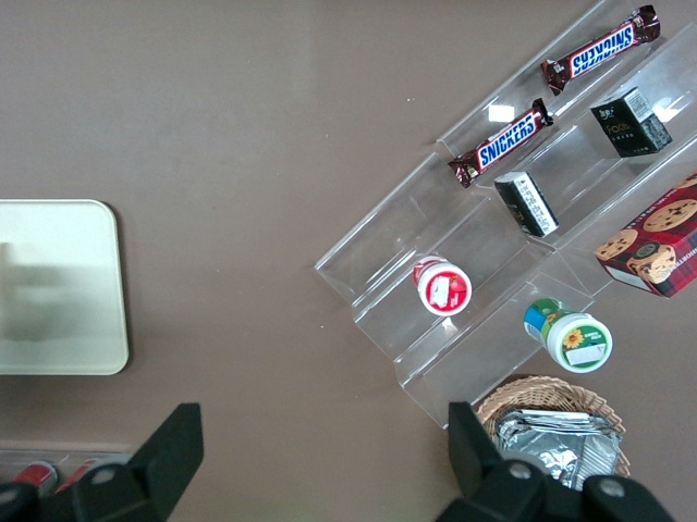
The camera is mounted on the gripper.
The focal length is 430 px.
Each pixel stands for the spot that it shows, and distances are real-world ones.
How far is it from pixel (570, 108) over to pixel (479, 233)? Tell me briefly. About 19.4 centimeters, straight-line.
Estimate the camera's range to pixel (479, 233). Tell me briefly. Roughly 60.7 centimeters from the viewpoint.
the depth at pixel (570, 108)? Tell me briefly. 55.8 centimeters from the camera.
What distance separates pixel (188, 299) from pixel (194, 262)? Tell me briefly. Looks like 5.6 centimeters.
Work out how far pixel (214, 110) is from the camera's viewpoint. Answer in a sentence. Pixel (214, 110) sits about 58.7 centimeters away.
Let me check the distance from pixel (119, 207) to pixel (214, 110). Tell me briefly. About 19.2 centimeters apart.
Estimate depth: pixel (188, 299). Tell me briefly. Around 63.2 centimeters.
